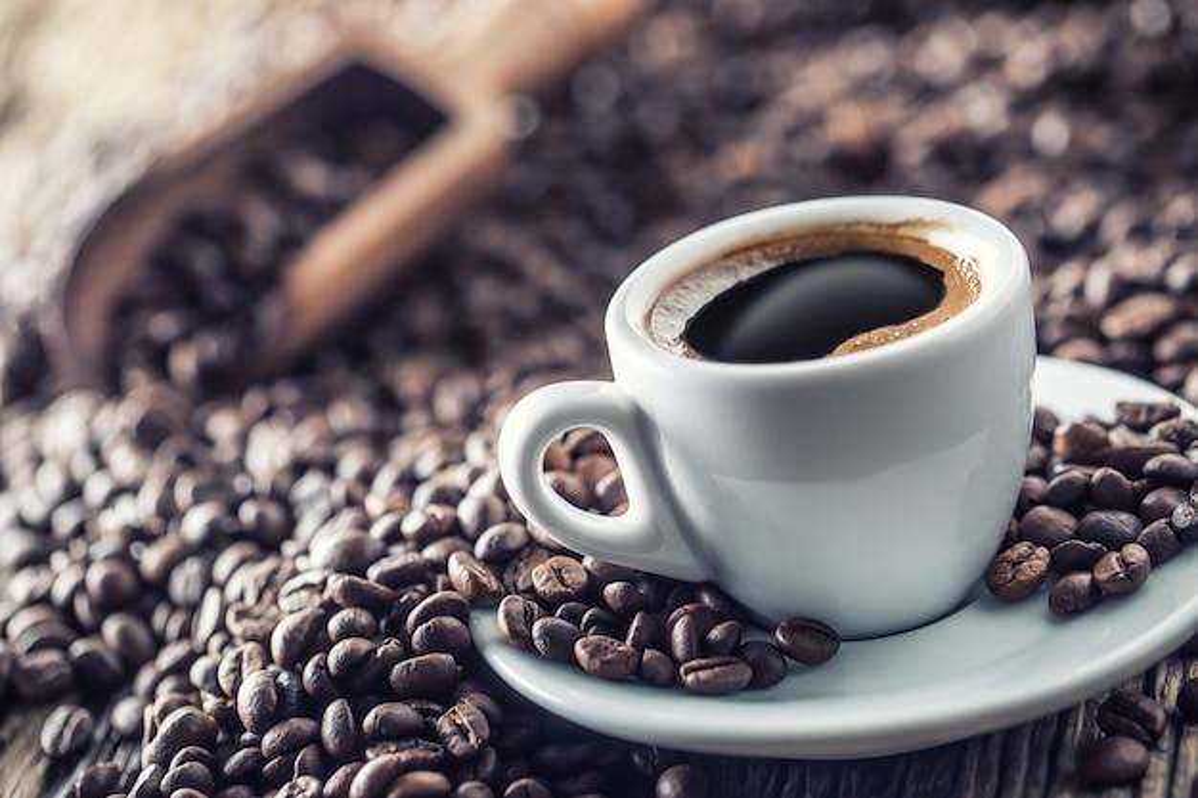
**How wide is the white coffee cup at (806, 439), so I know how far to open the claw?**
7.8cm

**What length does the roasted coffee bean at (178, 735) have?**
1.2cm

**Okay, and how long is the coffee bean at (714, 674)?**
1.0cm

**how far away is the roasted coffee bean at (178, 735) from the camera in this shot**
31.2cm

